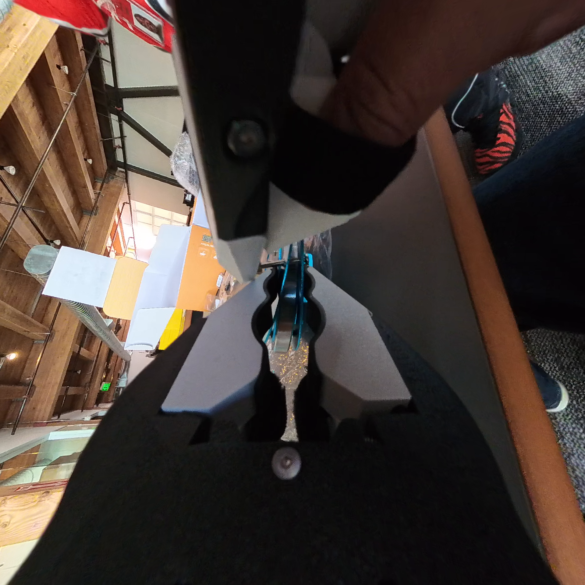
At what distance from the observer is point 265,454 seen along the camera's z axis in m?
0.051

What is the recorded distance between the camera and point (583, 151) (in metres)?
0.189

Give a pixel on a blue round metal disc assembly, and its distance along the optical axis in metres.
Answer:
[292, 285], 0.128 metres

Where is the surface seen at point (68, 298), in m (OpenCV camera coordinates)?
(-1.025, 0.027, 1.122)

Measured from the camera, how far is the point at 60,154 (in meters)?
4.819

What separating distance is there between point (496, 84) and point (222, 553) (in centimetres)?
106.6

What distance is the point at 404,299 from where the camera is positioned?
12.4cm

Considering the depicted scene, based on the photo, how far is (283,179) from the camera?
0.200 ft

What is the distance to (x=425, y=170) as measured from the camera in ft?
0.414

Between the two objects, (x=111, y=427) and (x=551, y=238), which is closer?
(x=111, y=427)

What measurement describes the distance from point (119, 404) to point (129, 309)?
4.773 ft

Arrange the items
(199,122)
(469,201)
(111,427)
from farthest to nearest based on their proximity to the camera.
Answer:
(469,201) → (111,427) → (199,122)

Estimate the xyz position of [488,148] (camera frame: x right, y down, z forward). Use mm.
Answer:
(608, -447, 763)

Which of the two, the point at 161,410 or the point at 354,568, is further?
the point at 161,410

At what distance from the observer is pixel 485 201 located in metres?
0.255

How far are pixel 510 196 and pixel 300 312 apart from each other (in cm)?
25.1

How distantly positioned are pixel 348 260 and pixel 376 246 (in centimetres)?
2.5

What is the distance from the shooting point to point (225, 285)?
49.8 cm
